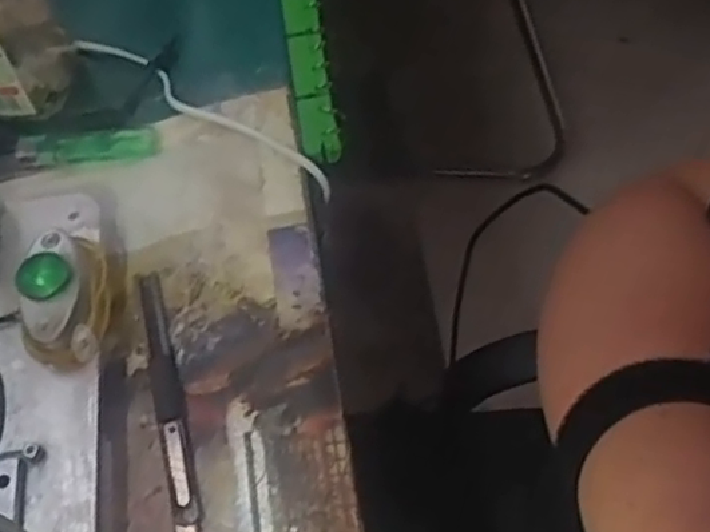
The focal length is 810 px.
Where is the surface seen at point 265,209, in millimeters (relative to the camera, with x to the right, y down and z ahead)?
(-46, -29, 410)

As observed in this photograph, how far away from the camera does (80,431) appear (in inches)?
13.67

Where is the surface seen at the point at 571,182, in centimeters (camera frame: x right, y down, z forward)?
(34.5, -13.3, 130.7)

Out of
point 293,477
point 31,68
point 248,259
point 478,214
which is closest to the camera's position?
point 293,477

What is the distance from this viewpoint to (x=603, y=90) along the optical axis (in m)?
1.240

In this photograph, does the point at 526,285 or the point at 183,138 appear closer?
the point at 183,138

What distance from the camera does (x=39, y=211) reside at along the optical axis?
16.11 inches

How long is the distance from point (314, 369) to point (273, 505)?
0.210 feet

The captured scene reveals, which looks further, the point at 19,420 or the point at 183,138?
the point at 183,138

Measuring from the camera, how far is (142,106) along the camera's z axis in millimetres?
458

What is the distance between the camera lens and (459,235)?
127.1 cm

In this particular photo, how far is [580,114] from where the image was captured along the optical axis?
4.122 feet

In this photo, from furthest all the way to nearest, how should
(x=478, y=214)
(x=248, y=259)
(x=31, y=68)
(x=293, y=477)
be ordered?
1. (x=478, y=214)
2. (x=31, y=68)
3. (x=248, y=259)
4. (x=293, y=477)

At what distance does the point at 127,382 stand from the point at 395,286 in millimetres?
883

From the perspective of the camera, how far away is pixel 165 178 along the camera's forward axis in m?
0.425

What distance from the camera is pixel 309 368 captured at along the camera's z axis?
37.3 centimetres

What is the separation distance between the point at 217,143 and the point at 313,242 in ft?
0.263

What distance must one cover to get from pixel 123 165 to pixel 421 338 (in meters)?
0.840

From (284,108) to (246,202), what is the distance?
2.39 inches

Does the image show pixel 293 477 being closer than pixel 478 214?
Yes

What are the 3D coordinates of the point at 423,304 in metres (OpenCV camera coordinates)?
(0.104, 0.059, 1.244)

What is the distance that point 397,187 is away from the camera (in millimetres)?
1279

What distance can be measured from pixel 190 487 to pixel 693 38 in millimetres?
1136
